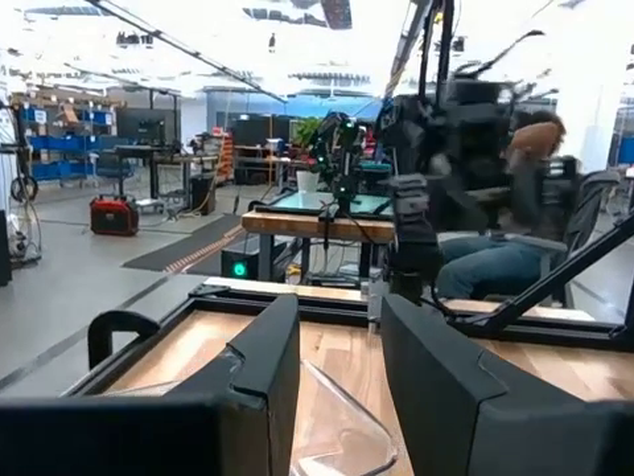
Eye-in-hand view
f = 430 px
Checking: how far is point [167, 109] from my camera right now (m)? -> I'd say 5.56 metres.
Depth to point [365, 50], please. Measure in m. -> 5.20 metres from the camera.
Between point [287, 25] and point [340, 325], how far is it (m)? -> I get 5.25 metres.
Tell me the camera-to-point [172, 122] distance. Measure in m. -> Its depth is about 5.53 metres.
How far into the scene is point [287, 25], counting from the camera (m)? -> Point [287, 25] sits about 5.19 metres away.
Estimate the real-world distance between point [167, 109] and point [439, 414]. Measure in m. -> Somewhere around 6.08 metres.
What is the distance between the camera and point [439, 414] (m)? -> Maybe 0.07 metres.
